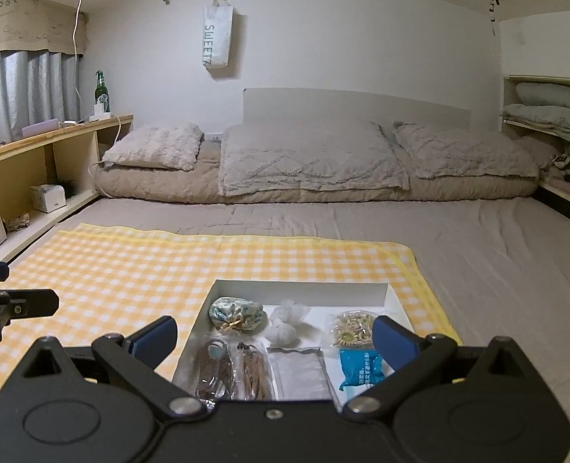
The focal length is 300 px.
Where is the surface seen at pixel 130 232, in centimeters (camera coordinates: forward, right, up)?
(78.9, -43.8, -0.1)

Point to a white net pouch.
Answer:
(285, 324)

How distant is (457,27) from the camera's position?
1111 millimetres

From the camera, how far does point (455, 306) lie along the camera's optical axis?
51.7 cm

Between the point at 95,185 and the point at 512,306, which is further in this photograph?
the point at 95,185

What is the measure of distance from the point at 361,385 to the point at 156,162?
102.2 centimetres

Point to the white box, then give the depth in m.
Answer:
(298, 288), 0.526 m

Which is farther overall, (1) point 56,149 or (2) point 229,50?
(2) point 229,50

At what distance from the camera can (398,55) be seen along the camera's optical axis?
1.201 m

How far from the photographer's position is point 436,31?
113.1 centimetres

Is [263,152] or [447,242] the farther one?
[263,152]

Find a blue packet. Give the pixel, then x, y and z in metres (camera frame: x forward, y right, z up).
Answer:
(360, 368), at (0.369, 0.102, -0.181)

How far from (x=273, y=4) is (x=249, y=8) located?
4.19 inches

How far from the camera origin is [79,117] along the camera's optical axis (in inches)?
49.03

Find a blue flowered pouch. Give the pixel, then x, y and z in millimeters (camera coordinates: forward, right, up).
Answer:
(235, 313), at (442, -74, -123)

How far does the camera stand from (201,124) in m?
1.330

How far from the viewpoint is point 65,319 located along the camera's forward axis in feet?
1.441

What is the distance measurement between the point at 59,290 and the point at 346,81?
1.344m

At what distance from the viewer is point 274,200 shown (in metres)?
1.058

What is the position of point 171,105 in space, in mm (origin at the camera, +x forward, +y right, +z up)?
(1283, -533, 603)

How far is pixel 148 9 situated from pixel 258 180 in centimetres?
106.2

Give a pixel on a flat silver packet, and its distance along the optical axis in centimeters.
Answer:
(298, 370), 36.8 centimeters
